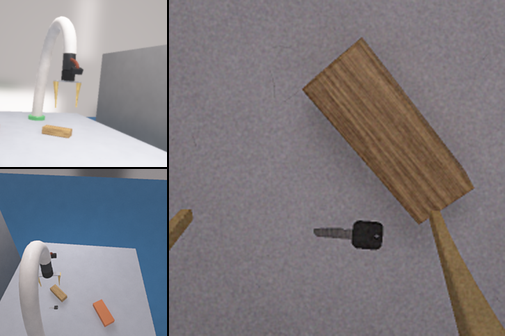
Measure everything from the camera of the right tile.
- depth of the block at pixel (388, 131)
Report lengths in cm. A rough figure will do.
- 23 cm.
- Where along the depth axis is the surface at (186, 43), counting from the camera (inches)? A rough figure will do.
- 10 in.
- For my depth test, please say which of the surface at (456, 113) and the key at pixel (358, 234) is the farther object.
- The key at pixel (358, 234).
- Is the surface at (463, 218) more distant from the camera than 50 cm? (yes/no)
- No.
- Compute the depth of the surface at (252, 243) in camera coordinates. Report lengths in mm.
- 309 mm.
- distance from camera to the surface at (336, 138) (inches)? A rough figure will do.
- 11 in.
